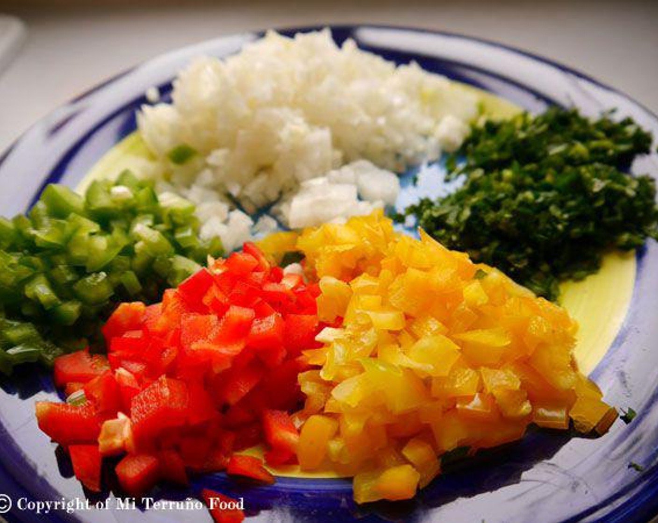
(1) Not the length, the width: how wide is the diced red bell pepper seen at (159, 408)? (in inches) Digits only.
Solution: 0.5
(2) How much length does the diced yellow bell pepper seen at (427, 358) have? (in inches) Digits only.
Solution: 3.9
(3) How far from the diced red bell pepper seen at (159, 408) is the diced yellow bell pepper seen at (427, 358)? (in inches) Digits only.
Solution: 2.7
